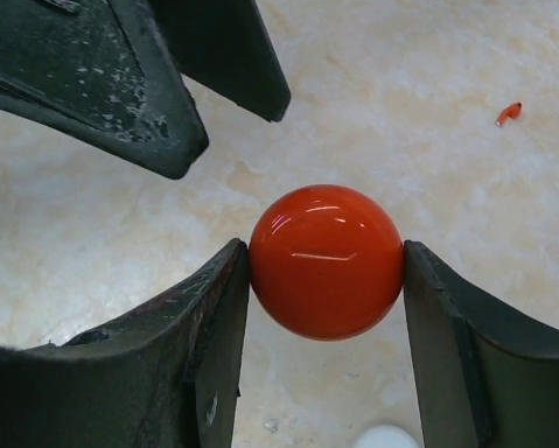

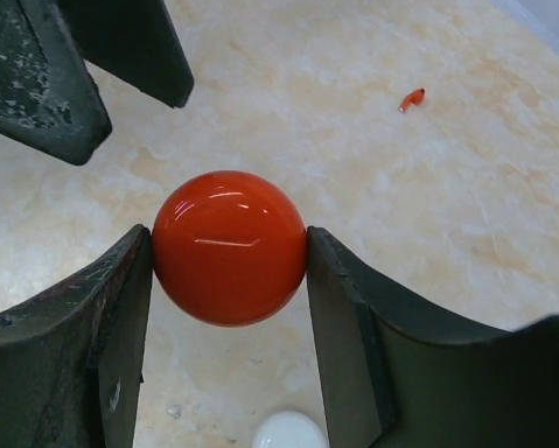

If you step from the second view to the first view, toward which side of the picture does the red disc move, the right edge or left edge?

right edge

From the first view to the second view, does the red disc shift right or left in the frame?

left

